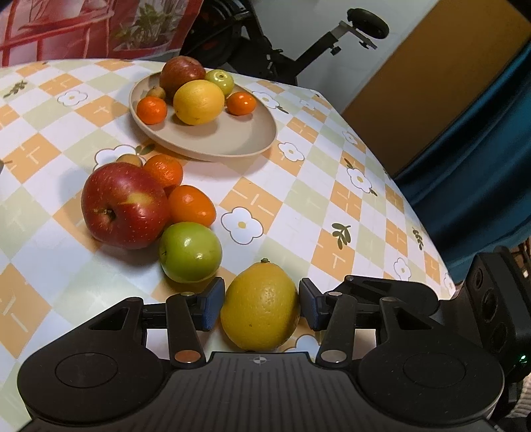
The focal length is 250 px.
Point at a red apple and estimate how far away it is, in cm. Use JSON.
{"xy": [124, 206], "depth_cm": 14.1}
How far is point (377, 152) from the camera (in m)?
0.850
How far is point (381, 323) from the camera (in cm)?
7.7
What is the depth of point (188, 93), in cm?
23.9
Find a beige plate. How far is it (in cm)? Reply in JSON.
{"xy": [232, 140], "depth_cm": 30.0}
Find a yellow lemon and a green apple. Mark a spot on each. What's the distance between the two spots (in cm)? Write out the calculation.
Yellow lemon: at (261, 306), depth ≈ 14.2 cm
Green apple: at (190, 252), depth ≈ 15.9 cm
Gap in the image plane ≈ 5.5 cm
Depth gap = 15.9 - 14.2 = 1.7 cm
Straight-line distance = √(gap in the image plane² + depth gap²) = √(5.5² + 1.7²) = 5.8 cm
